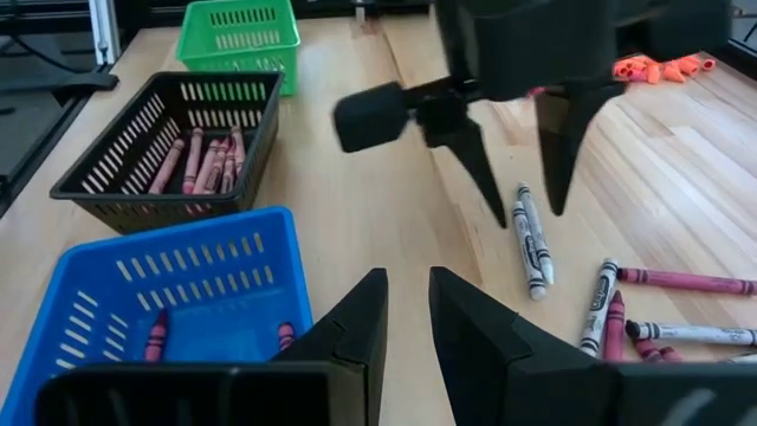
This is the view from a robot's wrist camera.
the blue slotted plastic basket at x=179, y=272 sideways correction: Left by 11.8 cm.
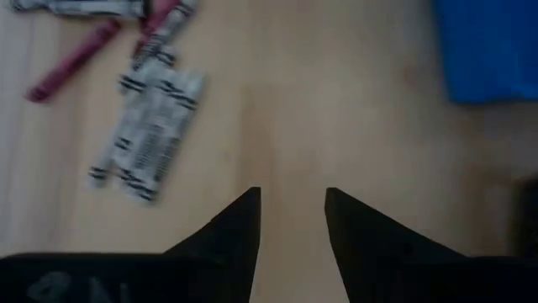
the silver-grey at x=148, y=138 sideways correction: Left by 8.7 cm.
